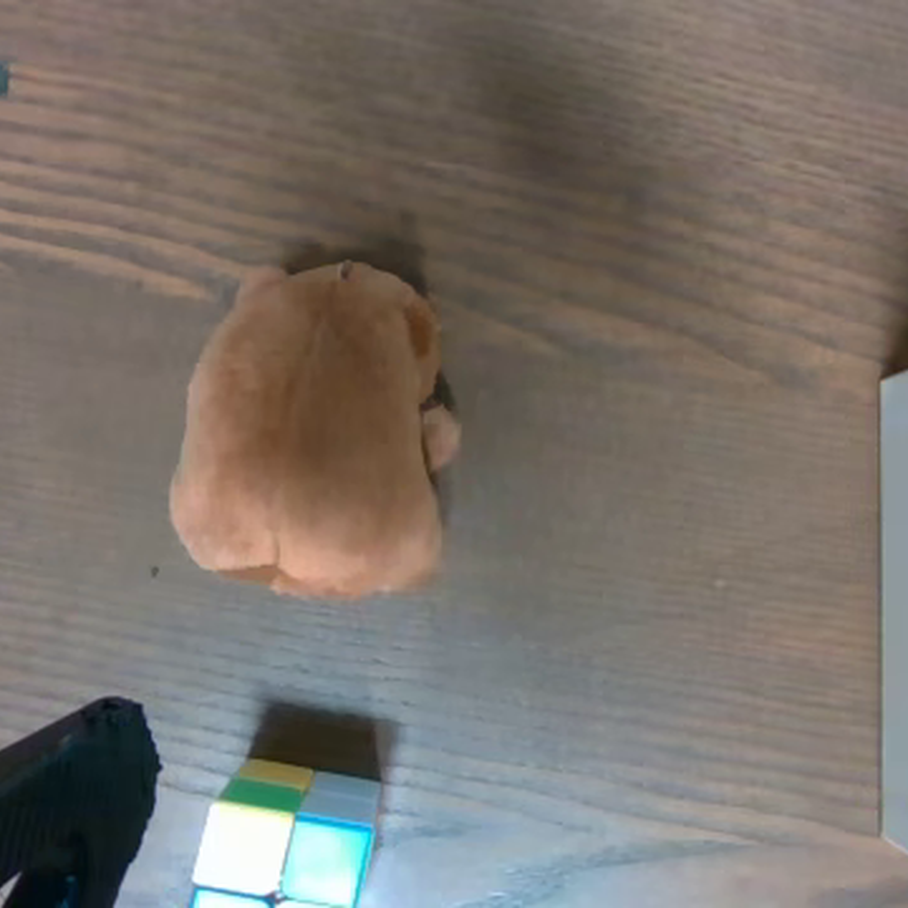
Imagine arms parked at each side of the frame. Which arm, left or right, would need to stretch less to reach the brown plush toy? left
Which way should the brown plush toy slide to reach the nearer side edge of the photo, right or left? left
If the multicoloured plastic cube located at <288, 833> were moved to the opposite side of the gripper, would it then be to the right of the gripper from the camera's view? yes
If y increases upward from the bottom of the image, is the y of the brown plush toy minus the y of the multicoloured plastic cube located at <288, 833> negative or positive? positive
